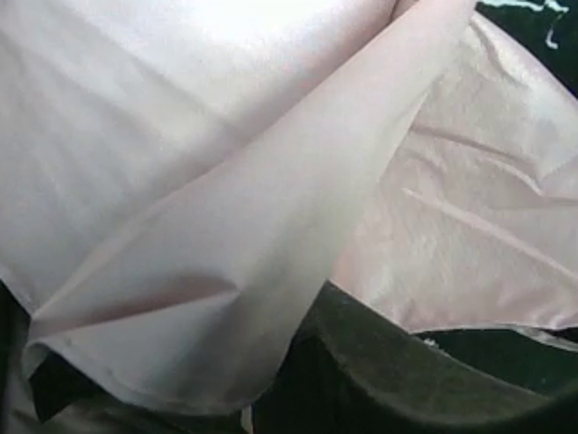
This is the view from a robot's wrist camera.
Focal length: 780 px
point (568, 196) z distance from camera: 7.3 in
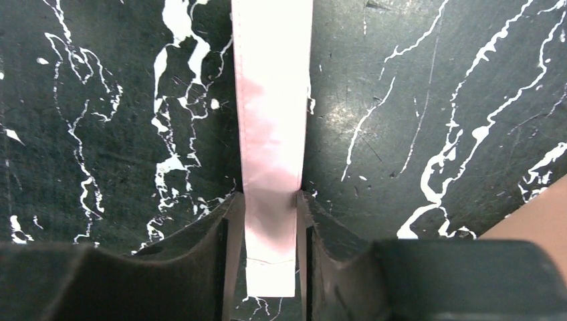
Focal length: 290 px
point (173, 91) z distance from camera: 4.9 in
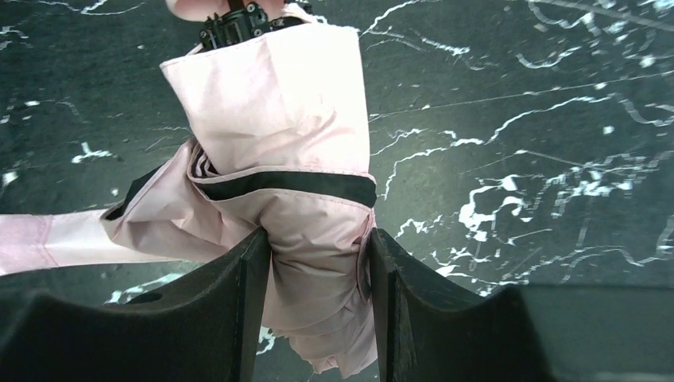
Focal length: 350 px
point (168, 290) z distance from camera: 3.2 in
